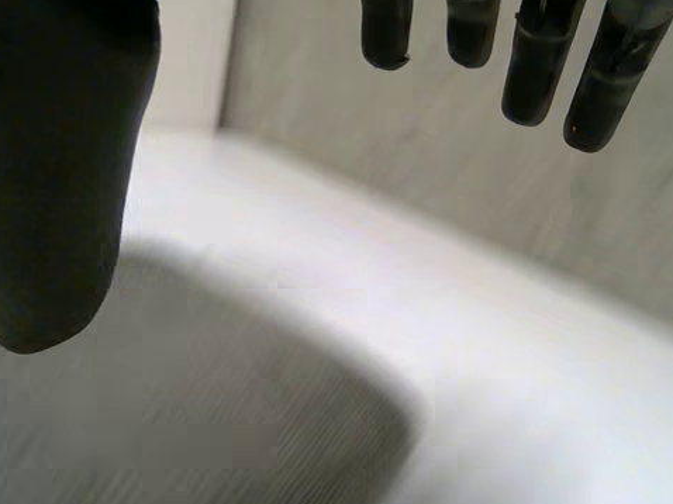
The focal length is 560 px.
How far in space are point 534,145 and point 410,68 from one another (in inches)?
7.67

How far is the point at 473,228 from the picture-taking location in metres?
0.692

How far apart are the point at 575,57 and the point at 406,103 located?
21.8 cm

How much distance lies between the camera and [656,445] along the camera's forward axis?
0.370m

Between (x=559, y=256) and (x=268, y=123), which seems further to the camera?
(x=268, y=123)

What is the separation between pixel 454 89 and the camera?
68.1 cm

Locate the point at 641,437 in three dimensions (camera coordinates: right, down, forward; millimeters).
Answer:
(215, 131, 377)

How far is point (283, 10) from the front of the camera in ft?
2.751

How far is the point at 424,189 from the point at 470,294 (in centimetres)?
23.1

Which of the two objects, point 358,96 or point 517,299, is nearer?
point 517,299

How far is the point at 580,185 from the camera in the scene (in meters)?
0.601

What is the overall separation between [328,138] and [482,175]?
0.820 ft

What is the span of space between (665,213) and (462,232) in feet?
0.761

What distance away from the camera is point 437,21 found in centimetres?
68.0

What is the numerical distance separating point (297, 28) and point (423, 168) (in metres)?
0.295

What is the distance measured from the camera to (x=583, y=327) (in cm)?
52.3

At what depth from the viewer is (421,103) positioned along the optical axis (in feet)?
2.334

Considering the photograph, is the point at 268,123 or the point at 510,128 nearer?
the point at 510,128

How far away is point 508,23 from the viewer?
0.622 m

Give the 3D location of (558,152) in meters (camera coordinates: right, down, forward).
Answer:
(0.249, -0.111, 0.612)

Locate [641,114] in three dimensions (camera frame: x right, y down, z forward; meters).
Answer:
(0.312, -0.141, 0.553)
